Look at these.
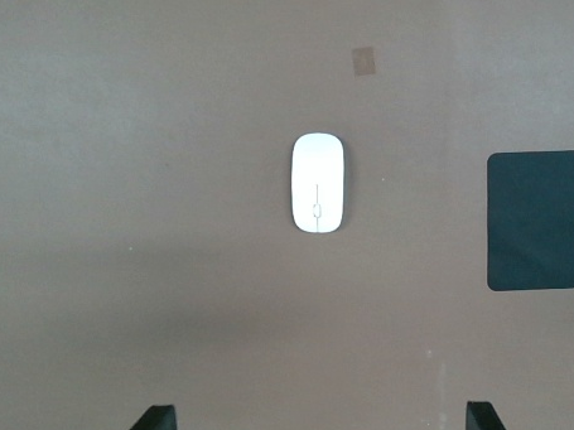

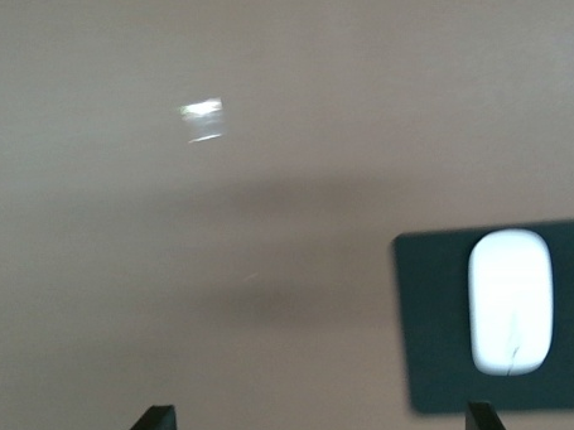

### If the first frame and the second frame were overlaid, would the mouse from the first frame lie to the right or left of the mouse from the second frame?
Left.

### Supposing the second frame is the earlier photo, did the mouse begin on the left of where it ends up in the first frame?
No.

